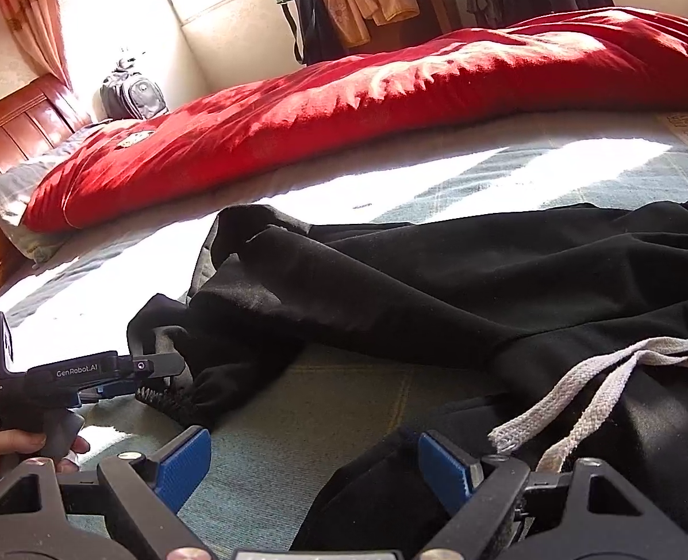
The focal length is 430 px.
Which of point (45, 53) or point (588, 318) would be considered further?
point (45, 53)

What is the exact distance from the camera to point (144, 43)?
1936 millimetres

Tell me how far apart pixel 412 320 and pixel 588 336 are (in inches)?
4.37

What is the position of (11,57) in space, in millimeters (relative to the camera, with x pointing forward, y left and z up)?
(1140, 1275, 952)

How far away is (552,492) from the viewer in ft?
0.247

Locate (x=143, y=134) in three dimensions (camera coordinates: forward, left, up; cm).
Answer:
(104.2, 53.9, 41.6)

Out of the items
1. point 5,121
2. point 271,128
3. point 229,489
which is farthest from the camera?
point 5,121

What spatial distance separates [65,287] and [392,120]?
2.188 feet

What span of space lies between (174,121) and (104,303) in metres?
0.646

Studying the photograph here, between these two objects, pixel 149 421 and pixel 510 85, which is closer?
pixel 149 421

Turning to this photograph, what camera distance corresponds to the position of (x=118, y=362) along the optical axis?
0.280 meters

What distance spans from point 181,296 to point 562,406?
0.454 meters

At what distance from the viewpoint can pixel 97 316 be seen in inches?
21.64

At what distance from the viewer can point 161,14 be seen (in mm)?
2078

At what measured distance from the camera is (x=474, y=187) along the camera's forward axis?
470 mm

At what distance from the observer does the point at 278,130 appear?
2.296 ft

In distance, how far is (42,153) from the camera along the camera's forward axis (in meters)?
1.241

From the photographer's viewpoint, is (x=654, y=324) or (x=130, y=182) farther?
(x=130, y=182)

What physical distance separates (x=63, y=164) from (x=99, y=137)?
0.143 m

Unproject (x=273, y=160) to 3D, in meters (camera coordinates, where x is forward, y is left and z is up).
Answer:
(0.724, 0.120, 0.210)

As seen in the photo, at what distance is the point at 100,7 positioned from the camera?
5.383 ft

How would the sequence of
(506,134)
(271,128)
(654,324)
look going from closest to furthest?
1. (654,324)
2. (506,134)
3. (271,128)

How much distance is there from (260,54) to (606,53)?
85.26 inches
